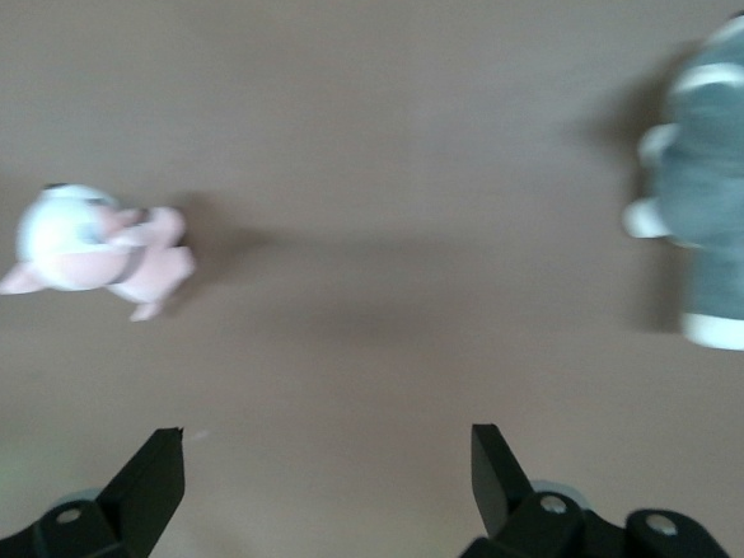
Question: Could you tell me the side and height adjustment to line the gripper up with the toy at (703, 158)? Roughly is fine. Tell me briefly.
Answer: To aim the arm at the toy at (703, 158), jog it 29cm right and 11cm up.

Question: What is the depth gap between the gripper fingertips and the toy at (703, 158), along the approach direction only? Roughly is fine. Tell me briefly.
Answer: Along the tool axis, the toy at (703, 158) sits beyond the tool tip by 24cm.

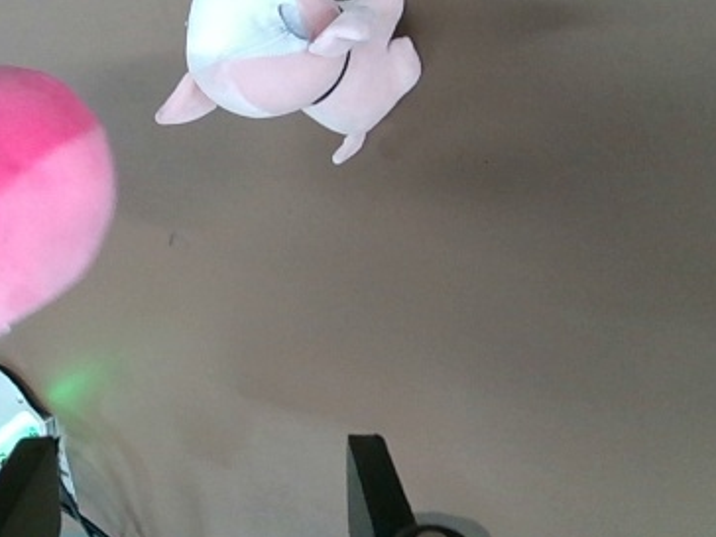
Question: Could you tell me the side and height adjustment to line the gripper up with the pink toy at (274, 48)? Roughly is fine. Tell me briefly.
Answer: To aim the arm at the pink toy at (274, 48), jog it 3cm right and 11cm up.

Question: What is the depth gap between the gripper fingertips and the pink toy at (274, 48), along the approach direction only? Roughly is fine. Tell me briefly.
Answer: Along the tool axis, the pink toy at (274, 48) sits beyond the tool tip by 31cm.

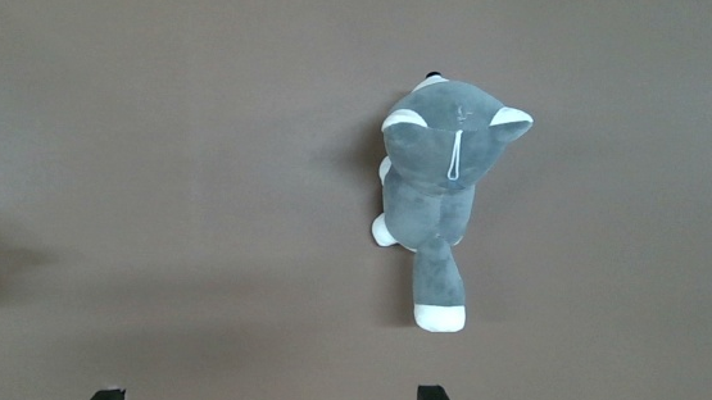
Question: Could you tell me the side and height adjustment to line the gripper up with the toy at (448, 130)? Roughly is fine. Tell me briefly.
Answer: To aim the arm at the toy at (448, 130), jog it 15cm right and 10cm up.

Question: What is the depth gap between the gripper fingertips and the toy at (448, 130), along the approach direction only? Roughly is fine. Tell me briefly.
Answer: Along the tool axis, the toy at (448, 130) sits beyond the tool tip by 31cm.

